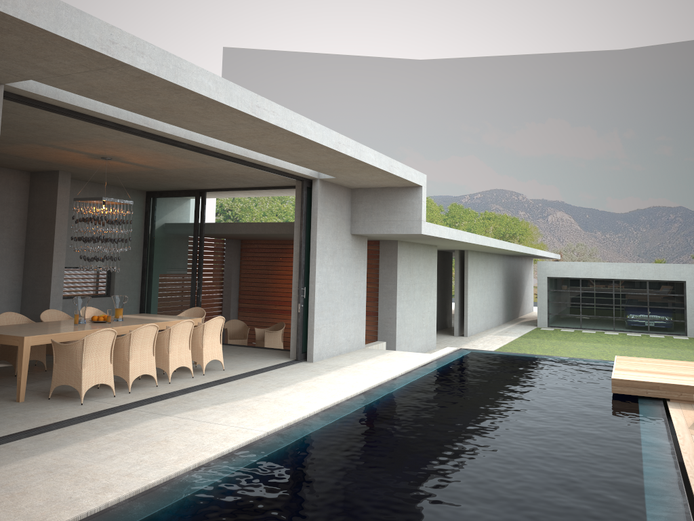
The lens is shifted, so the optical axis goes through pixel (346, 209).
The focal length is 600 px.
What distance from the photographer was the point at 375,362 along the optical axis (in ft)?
35.2

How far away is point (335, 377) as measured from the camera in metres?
9.22

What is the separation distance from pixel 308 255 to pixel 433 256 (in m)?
7.01

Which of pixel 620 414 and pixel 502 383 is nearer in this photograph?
pixel 620 414

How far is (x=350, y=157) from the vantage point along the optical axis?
8.60 meters

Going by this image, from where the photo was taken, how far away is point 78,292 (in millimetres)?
12063

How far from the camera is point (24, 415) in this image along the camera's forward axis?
254 inches

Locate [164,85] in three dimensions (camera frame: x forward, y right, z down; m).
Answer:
(5.32, -1.62, -1.10)

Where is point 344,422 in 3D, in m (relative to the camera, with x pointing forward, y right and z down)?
(6.64, -0.03, 2.35)

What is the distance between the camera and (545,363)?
1121 cm

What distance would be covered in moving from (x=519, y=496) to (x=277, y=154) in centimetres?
545

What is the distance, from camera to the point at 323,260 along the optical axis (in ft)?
36.0

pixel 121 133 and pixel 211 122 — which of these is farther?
pixel 121 133

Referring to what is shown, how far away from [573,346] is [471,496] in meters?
15.6

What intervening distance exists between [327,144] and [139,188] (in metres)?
6.66

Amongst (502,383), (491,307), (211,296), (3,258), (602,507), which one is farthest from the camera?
(491,307)

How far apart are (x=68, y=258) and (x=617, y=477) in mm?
10237

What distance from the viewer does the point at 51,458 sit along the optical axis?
5185 mm

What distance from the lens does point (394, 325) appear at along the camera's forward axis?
1436 centimetres

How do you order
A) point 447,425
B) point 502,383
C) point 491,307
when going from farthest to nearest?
point 491,307 → point 502,383 → point 447,425

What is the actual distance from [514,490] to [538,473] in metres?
0.53

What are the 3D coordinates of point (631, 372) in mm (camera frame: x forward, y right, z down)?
(8951, 4259, 2417)

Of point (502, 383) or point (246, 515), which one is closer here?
point (246, 515)
